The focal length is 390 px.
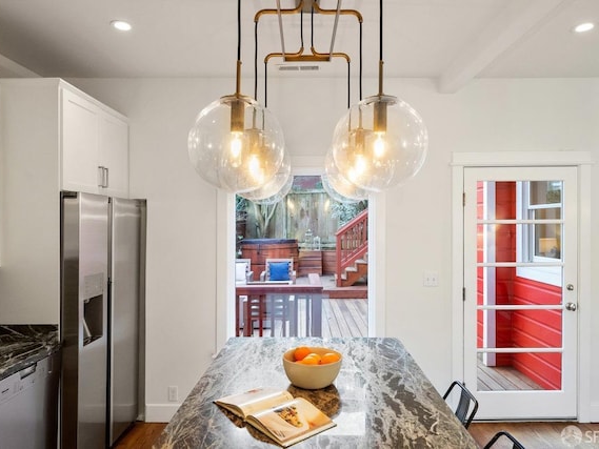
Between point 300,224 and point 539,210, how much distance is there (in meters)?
3.83

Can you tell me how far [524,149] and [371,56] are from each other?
145 cm

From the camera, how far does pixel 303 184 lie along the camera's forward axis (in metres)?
5.96

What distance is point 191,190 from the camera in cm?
312

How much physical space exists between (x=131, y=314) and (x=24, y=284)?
78 cm

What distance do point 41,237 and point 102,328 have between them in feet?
2.24

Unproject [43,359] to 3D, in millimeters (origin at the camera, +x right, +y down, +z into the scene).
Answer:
(-1358, 717, 2141)

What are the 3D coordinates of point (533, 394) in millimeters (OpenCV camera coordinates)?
(1814, 1323, 2995)

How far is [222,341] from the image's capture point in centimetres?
310

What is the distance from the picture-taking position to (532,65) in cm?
278

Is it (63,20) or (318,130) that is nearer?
(63,20)

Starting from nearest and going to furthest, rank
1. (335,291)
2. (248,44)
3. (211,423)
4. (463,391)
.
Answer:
(211,423)
(463,391)
(248,44)
(335,291)

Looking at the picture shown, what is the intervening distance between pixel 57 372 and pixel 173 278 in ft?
3.36

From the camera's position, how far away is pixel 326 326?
4.94 meters

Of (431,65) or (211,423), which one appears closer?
(211,423)

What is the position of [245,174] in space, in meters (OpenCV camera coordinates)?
(-0.18, -0.17, 1.32)

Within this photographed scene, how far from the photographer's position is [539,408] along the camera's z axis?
299 cm

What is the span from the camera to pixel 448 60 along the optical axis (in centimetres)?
272

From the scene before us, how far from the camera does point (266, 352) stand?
6.95 ft

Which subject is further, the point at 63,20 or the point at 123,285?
the point at 123,285

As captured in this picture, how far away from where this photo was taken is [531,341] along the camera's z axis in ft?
10.00

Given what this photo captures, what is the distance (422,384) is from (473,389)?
168 centimetres

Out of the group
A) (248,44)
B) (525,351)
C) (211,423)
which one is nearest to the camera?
(211,423)
